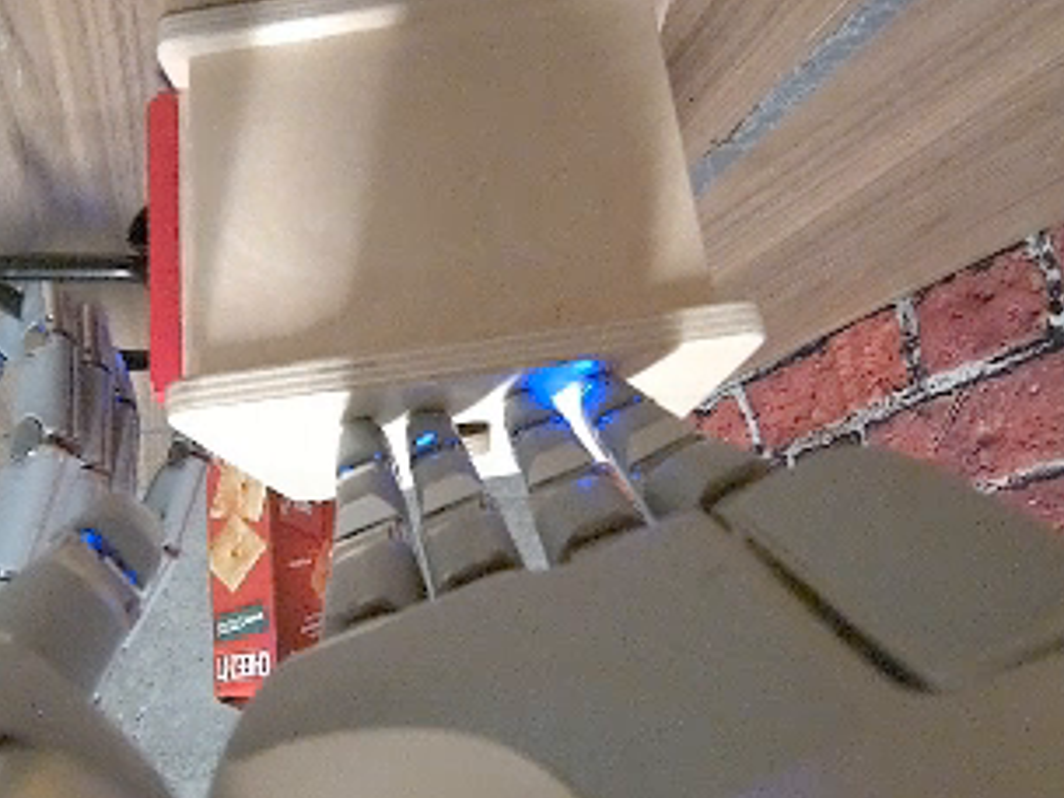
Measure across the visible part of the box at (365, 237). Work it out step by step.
Actual span ≈ 12.5 cm
Opposite edges: (179, 267), (691, 186)
Span in pixels = √((691 - 179)² + (267 - 186)²) = 518 px
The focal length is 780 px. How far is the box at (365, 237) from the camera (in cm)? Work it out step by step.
Distance from the camera = focal length × actual span / span in pixels = 780 × 12.5 / 518 = 18.8 cm
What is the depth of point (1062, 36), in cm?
27.2
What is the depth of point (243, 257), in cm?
18.9
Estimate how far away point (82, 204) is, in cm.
30.9
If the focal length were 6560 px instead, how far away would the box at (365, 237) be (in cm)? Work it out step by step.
Distance from the camera = focal length × actual span / span in pixels = 6560 × 12.5 / 518 = 158.3 cm
